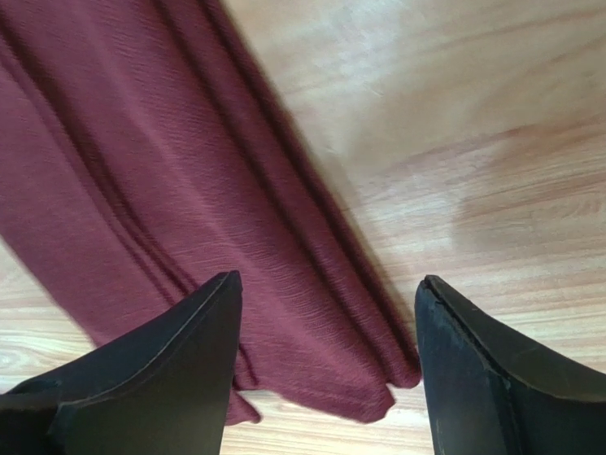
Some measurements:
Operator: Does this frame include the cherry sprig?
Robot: no
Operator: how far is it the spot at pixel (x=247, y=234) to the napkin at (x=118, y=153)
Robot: 0.062m
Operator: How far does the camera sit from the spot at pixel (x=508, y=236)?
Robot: 0.149m
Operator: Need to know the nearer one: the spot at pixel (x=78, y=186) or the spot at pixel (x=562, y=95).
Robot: the spot at pixel (x=562, y=95)
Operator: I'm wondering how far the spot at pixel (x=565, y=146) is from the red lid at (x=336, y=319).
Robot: I can't tell, because I don't see any red lid.
